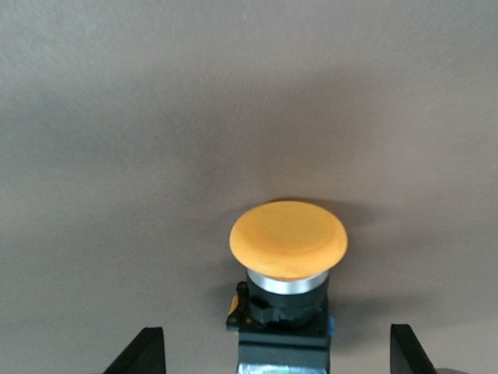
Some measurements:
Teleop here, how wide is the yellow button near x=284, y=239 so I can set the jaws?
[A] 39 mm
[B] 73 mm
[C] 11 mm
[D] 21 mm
[A] 39 mm
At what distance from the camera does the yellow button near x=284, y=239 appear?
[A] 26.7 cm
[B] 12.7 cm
[B] 12.7 cm
